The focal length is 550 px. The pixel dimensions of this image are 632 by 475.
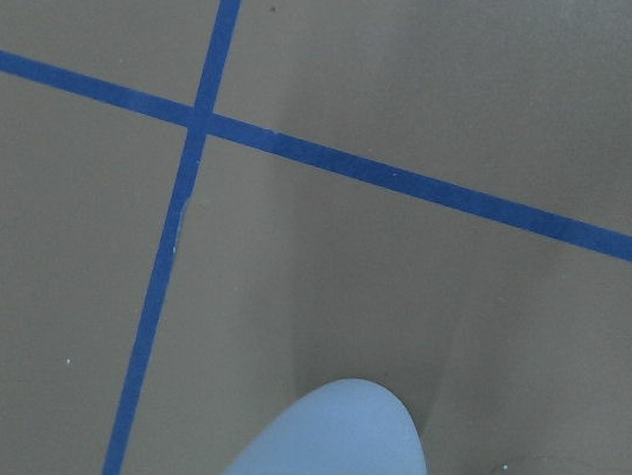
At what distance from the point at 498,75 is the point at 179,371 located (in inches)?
7.94

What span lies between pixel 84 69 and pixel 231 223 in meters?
0.103

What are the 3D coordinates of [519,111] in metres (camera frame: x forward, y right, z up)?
(0.219, 0.083, 0.052)

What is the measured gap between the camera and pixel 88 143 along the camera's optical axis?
10.62 inches

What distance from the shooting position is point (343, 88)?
0.236m

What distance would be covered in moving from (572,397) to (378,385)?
0.270 feet

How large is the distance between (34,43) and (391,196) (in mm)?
189

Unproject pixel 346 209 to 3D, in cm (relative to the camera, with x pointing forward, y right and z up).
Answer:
(24.3, 1.4, 1.2)

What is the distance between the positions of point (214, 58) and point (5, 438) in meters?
0.234

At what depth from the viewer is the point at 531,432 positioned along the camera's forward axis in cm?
23.6

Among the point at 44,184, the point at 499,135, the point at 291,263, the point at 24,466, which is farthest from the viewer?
the point at 24,466

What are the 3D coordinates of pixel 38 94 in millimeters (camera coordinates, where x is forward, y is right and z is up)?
(273, -137, 70)

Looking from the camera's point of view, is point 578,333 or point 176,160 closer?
point 578,333

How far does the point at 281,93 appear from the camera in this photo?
0.797 ft

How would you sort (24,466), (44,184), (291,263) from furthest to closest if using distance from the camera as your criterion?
1. (24,466)
2. (44,184)
3. (291,263)

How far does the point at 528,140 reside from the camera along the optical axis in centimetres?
22.0

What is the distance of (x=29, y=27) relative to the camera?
0.269 meters

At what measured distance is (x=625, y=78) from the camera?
20.8 cm

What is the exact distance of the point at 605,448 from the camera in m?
0.229

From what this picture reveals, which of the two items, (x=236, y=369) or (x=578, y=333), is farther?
(x=236, y=369)

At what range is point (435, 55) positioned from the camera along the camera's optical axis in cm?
22.5

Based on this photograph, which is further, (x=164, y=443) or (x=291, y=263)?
(x=164, y=443)

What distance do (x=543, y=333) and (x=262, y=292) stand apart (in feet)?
0.412
